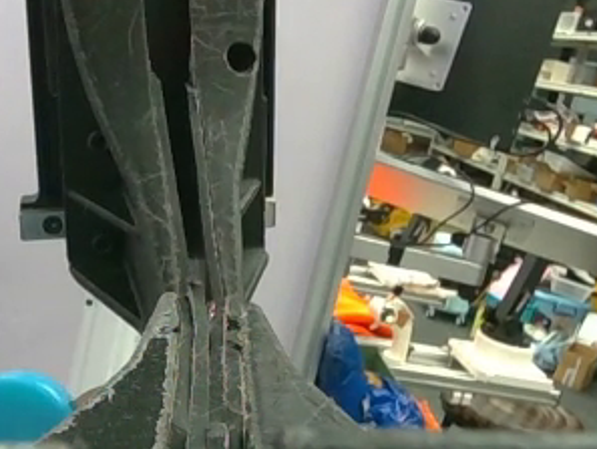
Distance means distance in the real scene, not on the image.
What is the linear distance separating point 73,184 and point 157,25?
49 millimetres

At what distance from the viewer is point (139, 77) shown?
192mm

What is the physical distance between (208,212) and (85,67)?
5.0 cm

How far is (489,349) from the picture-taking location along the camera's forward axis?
152.9 centimetres

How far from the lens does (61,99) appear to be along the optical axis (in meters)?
0.210

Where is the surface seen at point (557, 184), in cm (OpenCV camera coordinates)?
(177.8, -27.8, 560.8)

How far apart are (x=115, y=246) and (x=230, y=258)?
4.9cm

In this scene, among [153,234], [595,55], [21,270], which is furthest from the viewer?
[595,55]

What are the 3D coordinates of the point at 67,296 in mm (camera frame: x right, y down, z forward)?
(-258, 81, 860)

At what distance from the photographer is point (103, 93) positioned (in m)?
0.189

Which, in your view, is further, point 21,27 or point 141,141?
point 21,27

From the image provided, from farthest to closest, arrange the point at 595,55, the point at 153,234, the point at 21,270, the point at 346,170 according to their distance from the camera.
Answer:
the point at 595,55 > the point at 346,170 > the point at 21,270 > the point at 153,234

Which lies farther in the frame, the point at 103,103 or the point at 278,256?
the point at 278,256

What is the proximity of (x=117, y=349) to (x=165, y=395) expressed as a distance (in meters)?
0.501

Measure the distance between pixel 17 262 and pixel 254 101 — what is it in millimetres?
699

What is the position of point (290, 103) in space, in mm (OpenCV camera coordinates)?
(-10, -132, 867)

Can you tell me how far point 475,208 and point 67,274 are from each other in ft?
1.729

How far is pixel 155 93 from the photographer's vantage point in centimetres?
19.2

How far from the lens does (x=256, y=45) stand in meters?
0.204

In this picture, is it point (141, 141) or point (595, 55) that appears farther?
point (595, 55)

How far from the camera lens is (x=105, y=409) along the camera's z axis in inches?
3.50

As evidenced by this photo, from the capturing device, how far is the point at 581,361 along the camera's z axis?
438.4cm

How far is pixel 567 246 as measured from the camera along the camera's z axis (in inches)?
41.31
